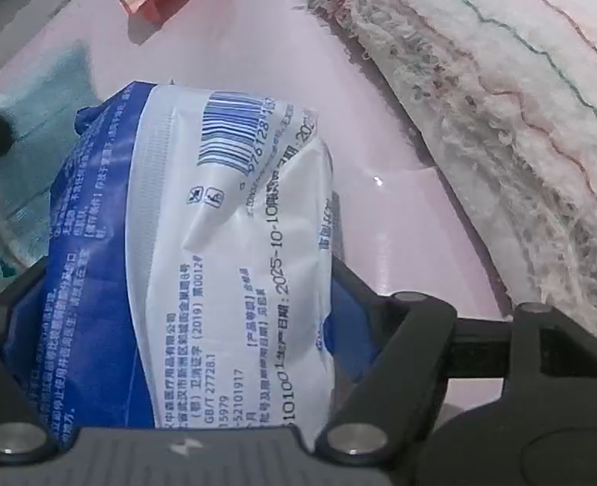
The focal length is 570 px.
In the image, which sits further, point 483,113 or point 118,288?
point 483,113

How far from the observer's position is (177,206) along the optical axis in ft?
0.381

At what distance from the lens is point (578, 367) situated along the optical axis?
8.4cm

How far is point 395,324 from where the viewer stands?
10.0 centimetres

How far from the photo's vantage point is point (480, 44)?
17.2 centimetres

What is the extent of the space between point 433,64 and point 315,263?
0.347ft

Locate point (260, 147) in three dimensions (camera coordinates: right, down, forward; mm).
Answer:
(-8, -21, 127)

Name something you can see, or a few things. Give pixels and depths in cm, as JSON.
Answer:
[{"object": "blue-and-white pack", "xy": [218, 249], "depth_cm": 11.5}]

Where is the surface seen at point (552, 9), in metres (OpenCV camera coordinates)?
(0.082, -0.068, 0.158)

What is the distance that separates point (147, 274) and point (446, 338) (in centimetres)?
5.8

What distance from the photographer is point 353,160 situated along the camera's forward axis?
0.229 meters

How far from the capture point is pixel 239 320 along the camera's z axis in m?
0.111

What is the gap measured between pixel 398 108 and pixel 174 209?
14.1 centimetres

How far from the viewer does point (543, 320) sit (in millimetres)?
92

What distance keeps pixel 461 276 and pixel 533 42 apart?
0.250 feet

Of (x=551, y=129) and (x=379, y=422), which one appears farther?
(x=551, y=129)

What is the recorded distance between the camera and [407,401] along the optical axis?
0.072m

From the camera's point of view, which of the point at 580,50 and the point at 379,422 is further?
the point at 580,50
